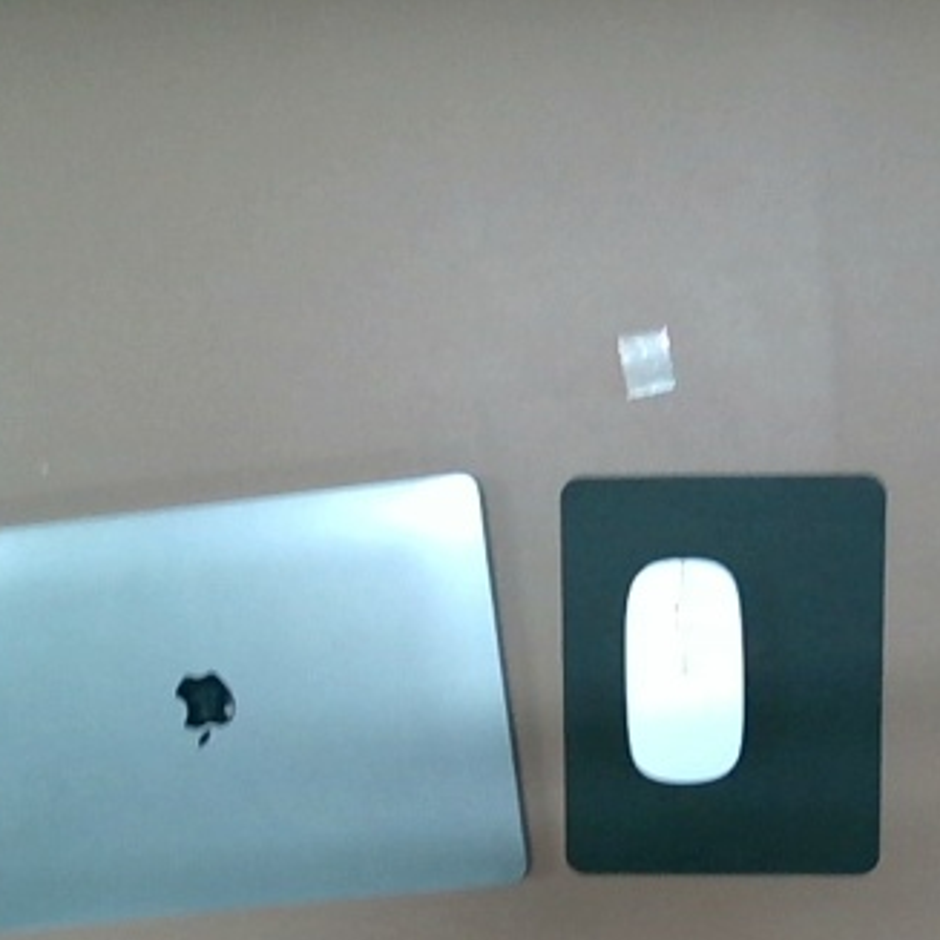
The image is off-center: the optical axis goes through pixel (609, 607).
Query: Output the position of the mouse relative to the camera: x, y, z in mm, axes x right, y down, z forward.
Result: 40, 36, 564
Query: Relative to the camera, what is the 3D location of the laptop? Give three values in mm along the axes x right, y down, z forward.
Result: -211, 52, 577
